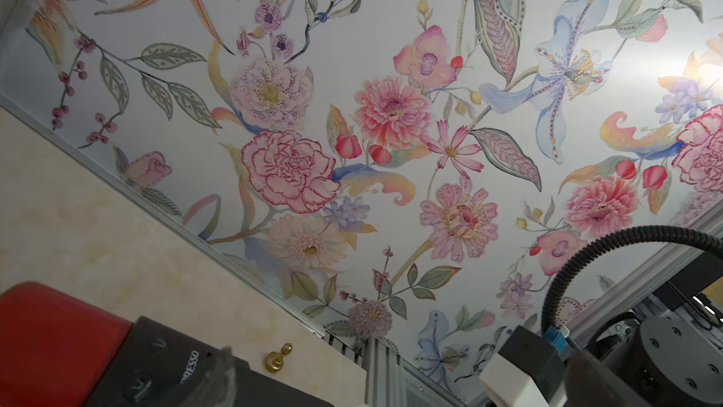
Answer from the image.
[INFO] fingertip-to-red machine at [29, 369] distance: 17cm
